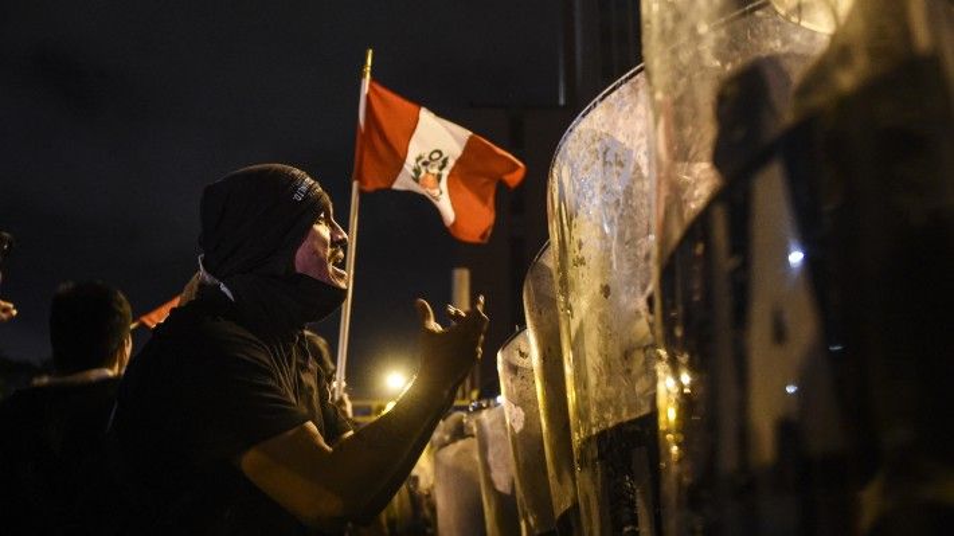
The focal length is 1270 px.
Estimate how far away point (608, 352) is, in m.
1.44
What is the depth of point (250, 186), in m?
2.01
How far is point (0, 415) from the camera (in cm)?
241.2
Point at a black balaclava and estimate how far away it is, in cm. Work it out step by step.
Position in the image: (266, 245)
Edge pixels: (245, 168), (290, 333)
Size in the image = √((290 − 245)² + (333 − 168)²) = 171 px
Actual size ≈ 27.0 cm
Depth = focal length × actual size ÷ size in the image = 1270 × 27.0 ÷ 171 = 200.5 cm
